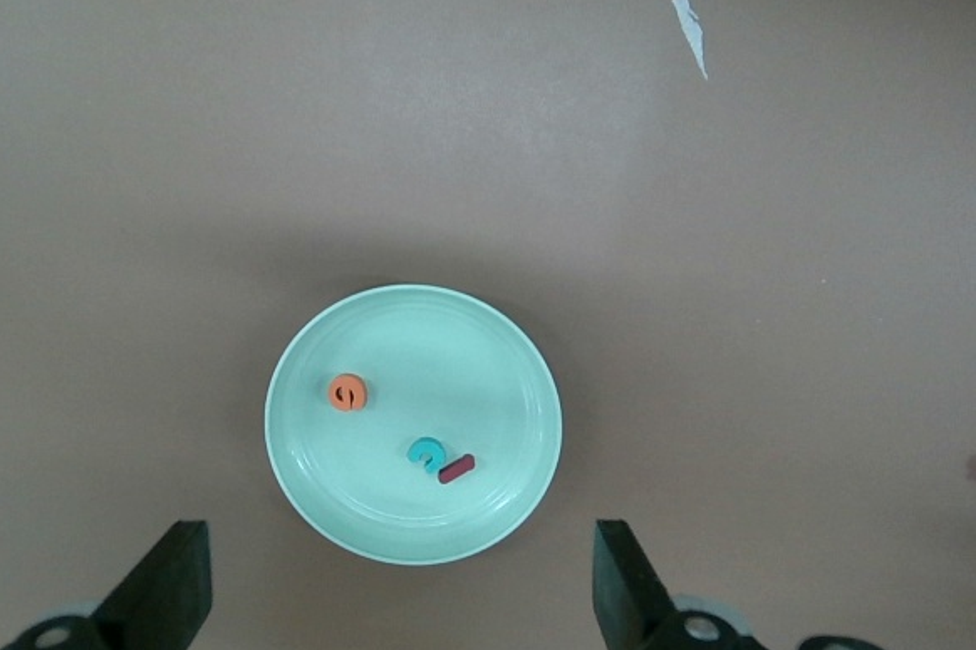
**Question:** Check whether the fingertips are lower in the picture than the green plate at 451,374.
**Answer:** yes

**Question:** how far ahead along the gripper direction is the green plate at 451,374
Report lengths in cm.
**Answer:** 27.9 centimetres

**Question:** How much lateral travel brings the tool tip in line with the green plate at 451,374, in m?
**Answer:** 0.015 metres right

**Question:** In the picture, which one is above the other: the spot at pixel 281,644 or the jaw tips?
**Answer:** the jaw tips

